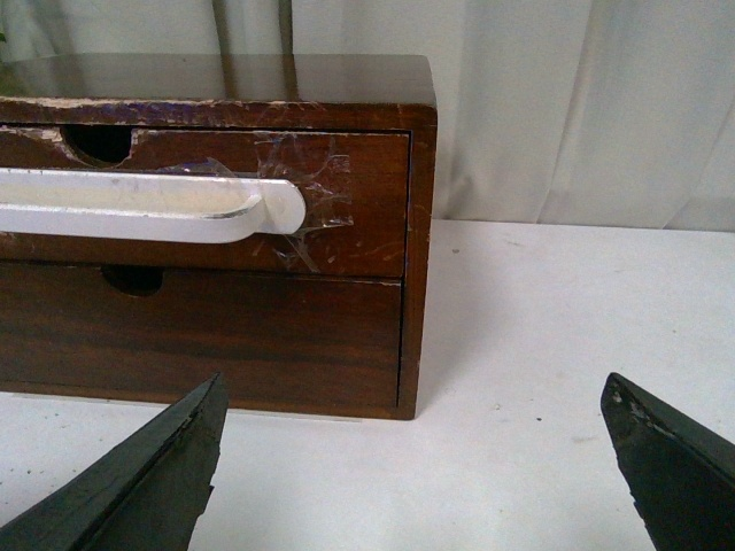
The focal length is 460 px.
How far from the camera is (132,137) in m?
0.232

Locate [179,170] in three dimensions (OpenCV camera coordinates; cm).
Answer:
(-9.8, -5.7, 23.6)

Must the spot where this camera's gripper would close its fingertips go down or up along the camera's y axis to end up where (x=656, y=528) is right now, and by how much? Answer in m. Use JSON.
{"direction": "down", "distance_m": 0.024}

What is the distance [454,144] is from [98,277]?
1.379 ft

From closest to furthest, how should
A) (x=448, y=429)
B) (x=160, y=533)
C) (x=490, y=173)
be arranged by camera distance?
1. (x=160, y=533)
2. (x=448, y=429)
3. (x=490, y=173)

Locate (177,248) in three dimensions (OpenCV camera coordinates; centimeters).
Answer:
(-10.9, -1.8, 26.0)

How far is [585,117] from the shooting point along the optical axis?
20.41 inches

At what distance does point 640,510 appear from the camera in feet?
0.294

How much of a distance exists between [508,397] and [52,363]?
33.6cm

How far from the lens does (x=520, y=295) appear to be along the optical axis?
0.473 metres

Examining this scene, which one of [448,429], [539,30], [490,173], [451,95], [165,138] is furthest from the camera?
[490,173]

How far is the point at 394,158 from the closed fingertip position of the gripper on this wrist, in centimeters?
14.8

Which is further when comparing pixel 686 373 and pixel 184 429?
pixel 686 373

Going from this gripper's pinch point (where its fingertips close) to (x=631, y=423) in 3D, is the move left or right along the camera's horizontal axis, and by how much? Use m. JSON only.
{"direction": "right", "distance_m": 0.045}

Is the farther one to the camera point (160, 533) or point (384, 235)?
point (384, 235)

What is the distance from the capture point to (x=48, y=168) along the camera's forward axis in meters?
0.244

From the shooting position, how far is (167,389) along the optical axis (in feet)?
1.067

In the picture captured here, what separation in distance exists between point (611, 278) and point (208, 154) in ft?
1.454

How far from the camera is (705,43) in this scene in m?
0.464

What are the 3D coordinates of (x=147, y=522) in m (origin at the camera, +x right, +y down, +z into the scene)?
(-0.035, 0.038, 0.071)

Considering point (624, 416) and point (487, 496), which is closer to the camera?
point (624, 416)

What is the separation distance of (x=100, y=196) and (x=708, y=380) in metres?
0.455

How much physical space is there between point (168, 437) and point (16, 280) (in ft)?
0.924

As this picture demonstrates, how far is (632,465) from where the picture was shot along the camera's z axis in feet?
0.297

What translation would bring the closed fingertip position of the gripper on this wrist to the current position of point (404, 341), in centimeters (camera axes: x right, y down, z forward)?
(1.5, 1.5, 18.1)

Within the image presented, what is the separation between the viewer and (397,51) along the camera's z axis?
0.497m

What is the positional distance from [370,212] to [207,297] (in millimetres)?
114
